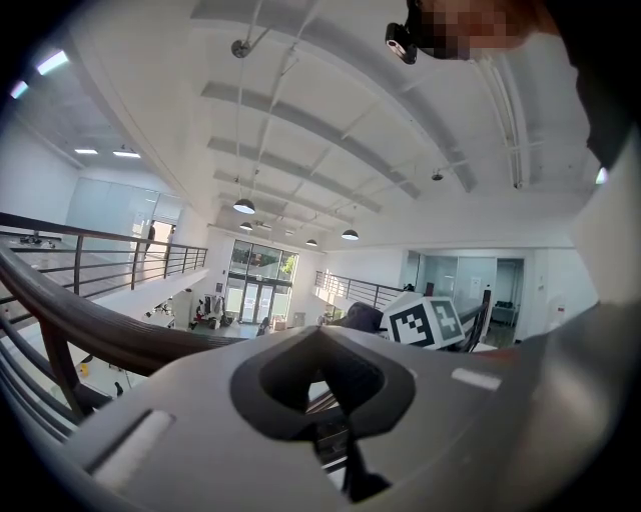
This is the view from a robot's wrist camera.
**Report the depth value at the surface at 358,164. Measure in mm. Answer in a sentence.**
Looking through the camera, the surface at 358,164 is about 2618 mm away.

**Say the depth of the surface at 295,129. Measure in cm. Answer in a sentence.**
In camera coordinates, the surface at 295,129 has a depth of 193.1 cm.

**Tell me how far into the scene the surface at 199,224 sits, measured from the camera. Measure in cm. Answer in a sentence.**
Looking through the camera, the surface at 199,224 is about 391.5 cm away.

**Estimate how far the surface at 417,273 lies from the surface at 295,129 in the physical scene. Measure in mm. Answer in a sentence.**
Taking depth into account, the surface at 295,129 and the surface at 417,273 are 4858 mm apart.

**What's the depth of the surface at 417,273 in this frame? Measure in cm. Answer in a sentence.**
The z-distance from the camera to the surface at 417,273 is 424.4 cm.

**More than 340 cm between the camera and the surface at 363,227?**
Yes.

